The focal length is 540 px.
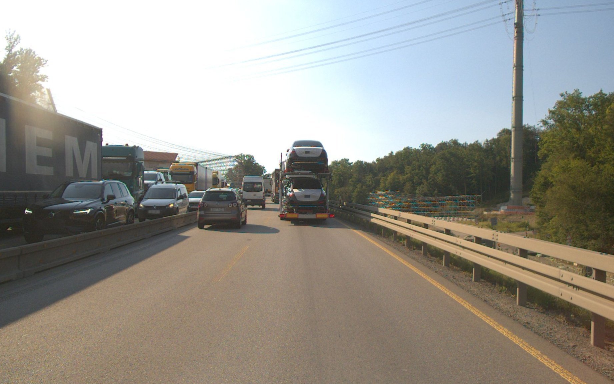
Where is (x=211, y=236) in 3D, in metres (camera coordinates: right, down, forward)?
(-3.09, 1.38, 17.55)

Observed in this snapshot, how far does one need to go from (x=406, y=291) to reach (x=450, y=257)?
415cm

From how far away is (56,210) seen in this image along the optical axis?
14689 mm

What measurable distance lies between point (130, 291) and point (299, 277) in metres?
2.81

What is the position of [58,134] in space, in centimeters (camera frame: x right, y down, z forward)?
(-896, -198, 1956)

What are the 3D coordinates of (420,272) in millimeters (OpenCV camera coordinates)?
(2114, 1433, 10018)

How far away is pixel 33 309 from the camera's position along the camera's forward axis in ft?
22.3

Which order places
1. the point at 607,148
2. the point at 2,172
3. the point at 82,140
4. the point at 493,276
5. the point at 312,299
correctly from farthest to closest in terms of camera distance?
1. the point at 607,148
2. the point at 82,140
3. the point at 2,172
4. the point at 493,276
5. the point at 312,299

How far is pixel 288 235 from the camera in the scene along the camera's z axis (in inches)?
710

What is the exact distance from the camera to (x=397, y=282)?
895 cm

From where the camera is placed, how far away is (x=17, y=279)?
891cm

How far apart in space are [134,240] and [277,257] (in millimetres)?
5553

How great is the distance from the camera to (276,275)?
9.50 meters

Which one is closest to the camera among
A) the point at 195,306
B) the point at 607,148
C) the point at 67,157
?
the point at 195,306

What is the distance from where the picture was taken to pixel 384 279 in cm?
926

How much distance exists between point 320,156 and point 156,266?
45.2 ft

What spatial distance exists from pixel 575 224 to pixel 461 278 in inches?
2369

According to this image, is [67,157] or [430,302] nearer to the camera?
[430,302]

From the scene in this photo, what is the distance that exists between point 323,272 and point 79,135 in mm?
15331

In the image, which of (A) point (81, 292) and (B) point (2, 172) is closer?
(A) point (81, 292)

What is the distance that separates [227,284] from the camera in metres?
8.66

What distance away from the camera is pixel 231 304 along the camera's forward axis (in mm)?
7261

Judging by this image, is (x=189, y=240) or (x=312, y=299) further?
(x=189, y=240)
